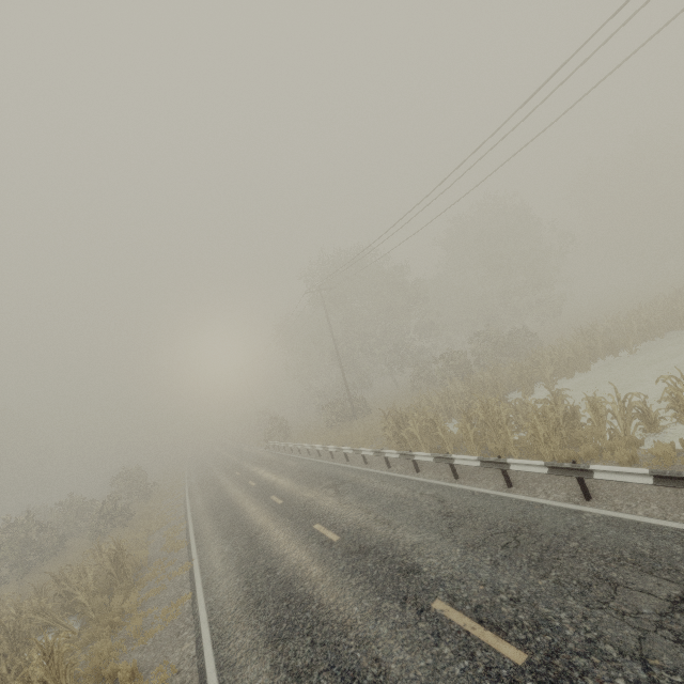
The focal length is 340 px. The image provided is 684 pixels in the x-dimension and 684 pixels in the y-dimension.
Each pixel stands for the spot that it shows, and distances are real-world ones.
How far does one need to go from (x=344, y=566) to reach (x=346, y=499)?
163 inches

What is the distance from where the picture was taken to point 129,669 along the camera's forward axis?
7484 millimetres

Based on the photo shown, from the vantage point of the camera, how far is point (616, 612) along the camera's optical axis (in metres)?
4.56

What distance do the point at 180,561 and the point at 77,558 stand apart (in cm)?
1140

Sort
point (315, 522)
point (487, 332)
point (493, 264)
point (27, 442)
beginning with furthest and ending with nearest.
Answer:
1. point (27, 442)
2. point (493, 264)
3. point (487, 332)
4. point (315, 522)

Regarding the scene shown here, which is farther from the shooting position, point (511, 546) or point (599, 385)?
point (599, 385)

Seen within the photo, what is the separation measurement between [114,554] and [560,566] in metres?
14.7

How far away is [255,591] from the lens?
8.62 metres

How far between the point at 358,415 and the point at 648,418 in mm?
22807

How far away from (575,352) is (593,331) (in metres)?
4.02

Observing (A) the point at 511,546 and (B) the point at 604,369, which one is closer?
(A) the point at 511,546

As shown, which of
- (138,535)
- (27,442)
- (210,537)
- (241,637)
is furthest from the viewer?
(27,442)

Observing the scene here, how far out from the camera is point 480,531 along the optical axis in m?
7.45

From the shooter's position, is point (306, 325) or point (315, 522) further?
point (306, 325)

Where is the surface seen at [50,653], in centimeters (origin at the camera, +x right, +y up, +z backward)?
(-615, -658, -723)

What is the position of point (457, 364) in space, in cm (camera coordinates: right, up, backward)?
(879, -174, -2594)

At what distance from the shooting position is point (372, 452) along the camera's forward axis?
1497cm

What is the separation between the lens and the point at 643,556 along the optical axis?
5309 mm

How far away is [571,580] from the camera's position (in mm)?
5324

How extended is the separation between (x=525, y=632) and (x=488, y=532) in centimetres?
260
